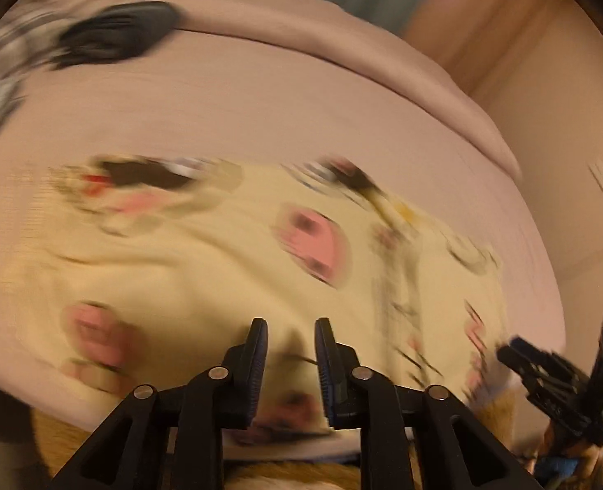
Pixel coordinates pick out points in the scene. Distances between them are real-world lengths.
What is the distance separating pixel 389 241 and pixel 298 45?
51.4 centimetres

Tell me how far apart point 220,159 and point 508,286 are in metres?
0.478

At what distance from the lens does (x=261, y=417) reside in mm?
128

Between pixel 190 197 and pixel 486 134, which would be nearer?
pixel 190 197

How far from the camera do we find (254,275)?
0.176 metres

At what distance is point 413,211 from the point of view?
10.97 inches

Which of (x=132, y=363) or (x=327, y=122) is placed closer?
(x=132, y=363)

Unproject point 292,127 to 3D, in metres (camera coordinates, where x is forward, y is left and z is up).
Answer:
(0.295, 0.010, 0.147)

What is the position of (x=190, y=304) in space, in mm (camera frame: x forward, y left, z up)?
(147, 70, -37)

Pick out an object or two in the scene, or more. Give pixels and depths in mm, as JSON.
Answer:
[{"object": "pink bed", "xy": [255, 114], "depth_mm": 285}]

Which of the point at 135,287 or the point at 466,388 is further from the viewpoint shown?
the point at 466,388

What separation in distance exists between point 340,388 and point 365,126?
15.55 inches

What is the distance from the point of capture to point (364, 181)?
10.34 inches

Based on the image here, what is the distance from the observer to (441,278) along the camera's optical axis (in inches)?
9.98

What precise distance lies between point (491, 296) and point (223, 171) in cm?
38.5

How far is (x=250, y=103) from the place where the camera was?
29.5 centimetres

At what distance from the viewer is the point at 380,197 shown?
0.855 ft

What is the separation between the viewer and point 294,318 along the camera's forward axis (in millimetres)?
170
